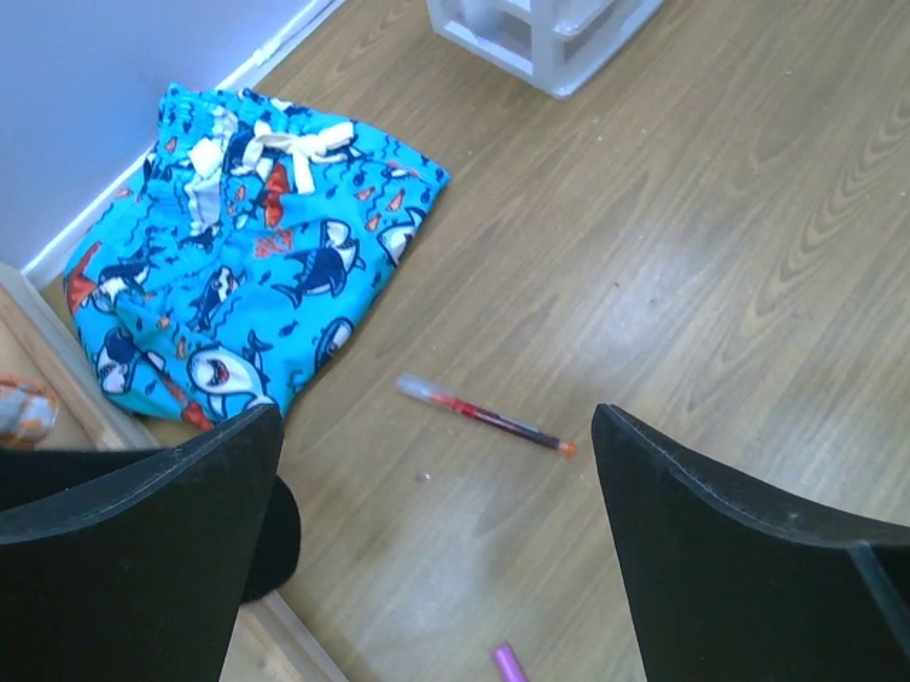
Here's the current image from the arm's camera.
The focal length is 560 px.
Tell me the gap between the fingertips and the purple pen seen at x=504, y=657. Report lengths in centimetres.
That's about 27.9 cm.

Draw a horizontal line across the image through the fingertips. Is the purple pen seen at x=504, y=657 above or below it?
The purple pen seen at x=504, y=657 appears below the fingertips in the image.

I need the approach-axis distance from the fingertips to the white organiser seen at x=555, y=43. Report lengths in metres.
0.399 m forward.

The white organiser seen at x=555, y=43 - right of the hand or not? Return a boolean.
True

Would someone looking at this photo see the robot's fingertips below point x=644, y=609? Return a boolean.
False.

